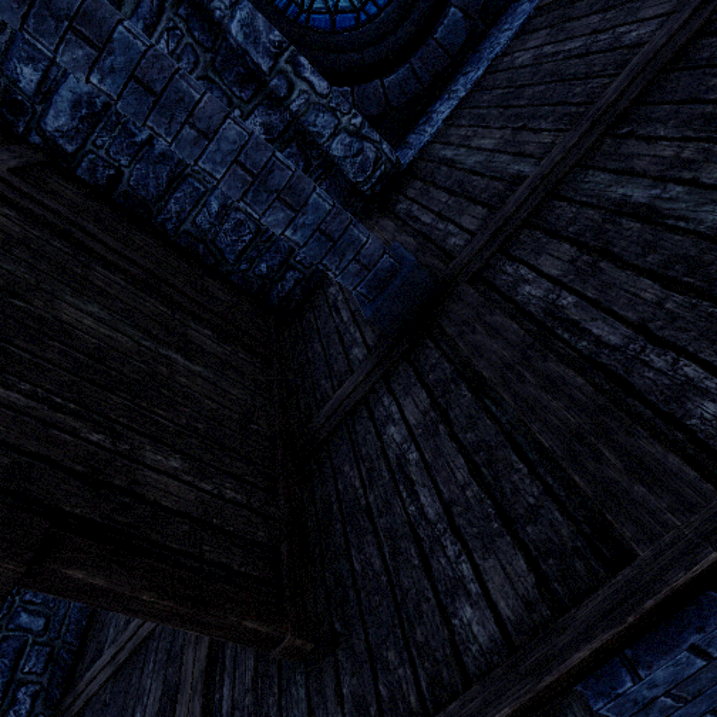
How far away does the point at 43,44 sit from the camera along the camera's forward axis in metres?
2.35

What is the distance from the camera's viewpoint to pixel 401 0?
18.7 feet

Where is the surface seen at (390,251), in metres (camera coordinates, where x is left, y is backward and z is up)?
(-0.23, -3.26, 0.76)

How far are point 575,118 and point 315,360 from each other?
9.58ft

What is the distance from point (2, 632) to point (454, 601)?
5.76 meters

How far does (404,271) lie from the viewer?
3.12 metres

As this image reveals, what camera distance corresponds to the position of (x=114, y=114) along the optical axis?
4828 mm

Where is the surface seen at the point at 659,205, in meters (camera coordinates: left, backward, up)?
(-1.46, -2.18, 0.74)

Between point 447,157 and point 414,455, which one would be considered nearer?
point 414,455

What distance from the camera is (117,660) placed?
4305mm

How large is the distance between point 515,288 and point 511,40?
159 inches

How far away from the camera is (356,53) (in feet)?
19.1

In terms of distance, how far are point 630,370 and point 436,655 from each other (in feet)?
4.62

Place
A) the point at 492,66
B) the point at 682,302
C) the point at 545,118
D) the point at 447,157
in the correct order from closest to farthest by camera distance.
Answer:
the point at 682,302, the point at 545,118, the point at 447,157, the point at 492,66

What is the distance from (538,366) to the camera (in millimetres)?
2180

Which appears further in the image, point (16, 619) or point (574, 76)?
point (16, 619)

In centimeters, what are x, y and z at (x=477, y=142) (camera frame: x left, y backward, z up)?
(-113, -431, 203)

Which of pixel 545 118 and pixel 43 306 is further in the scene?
pixel 545 118

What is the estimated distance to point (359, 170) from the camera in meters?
5.23

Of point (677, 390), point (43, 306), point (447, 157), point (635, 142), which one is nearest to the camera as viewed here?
point (677, 390)

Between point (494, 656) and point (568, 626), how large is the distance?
0.33 m

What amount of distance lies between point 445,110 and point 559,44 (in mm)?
1634

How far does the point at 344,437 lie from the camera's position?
10.9ft
